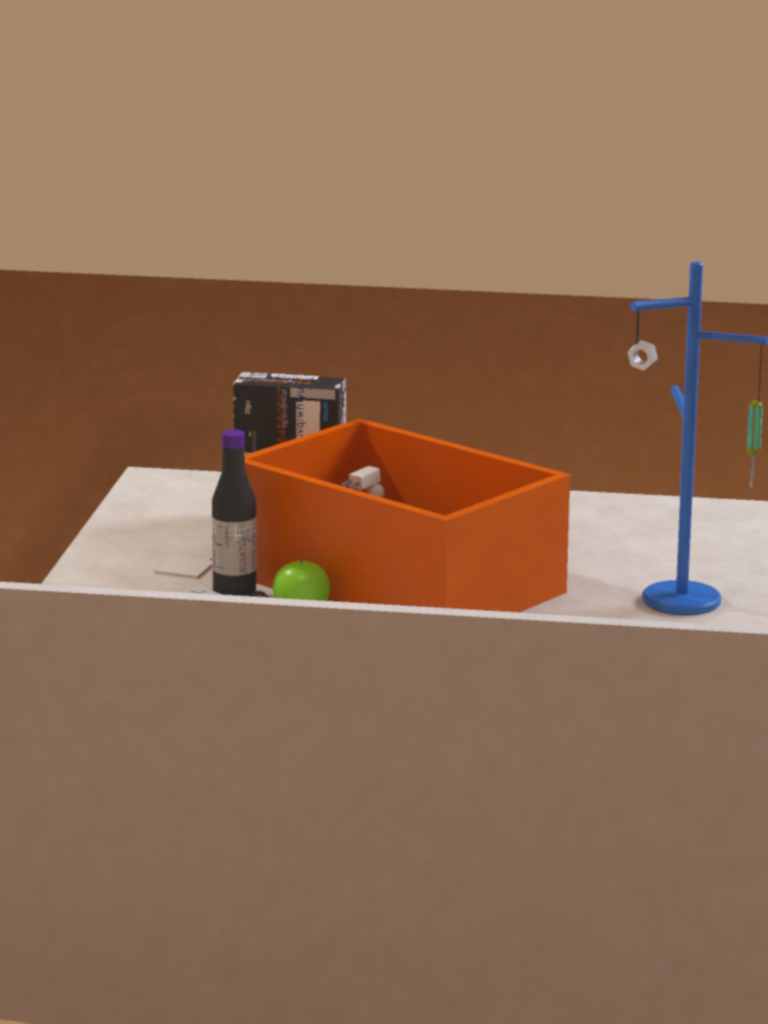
**The bottle located at [234, 523] and the nut located at [649, 351]: distance? Round it. Tell me briefly.**
approx 0.6 m

**Please report the distance between the lens and the spot at pixel [43, 529]. Round it. Tell me briefly.**
Estimated at 6.5 m.

**how far the plug located at [363, 478] from the screwdriver located at [754, 433]
Round it. Tell me briefly.**
Looks like 0.6 m.

**Between the spot at pixel [422, 543] and the spot at pixel [166, 901], what's the distance? Round it. Tell me briefly.**
Around 0.6 m.

**How far back from the lens is the plug located at [363, 478]? Round it. Tell me briefly.**
4.1 m or so.

**farther from camera: the spot at pixel [578, 405] or the nut located at [649, 351]? Tell me briefly.**
The spot at pixel [578, 405] is further.

**Estimate the camera's range to the screwdriver located at [754, 433]. Round it. Tell me briefly.**
3.8 m from the camera.

**Distance of the bottle located at [234, 523] from the lens? Round it. Tell me briefly.**
Its depth is about 3.9 m.

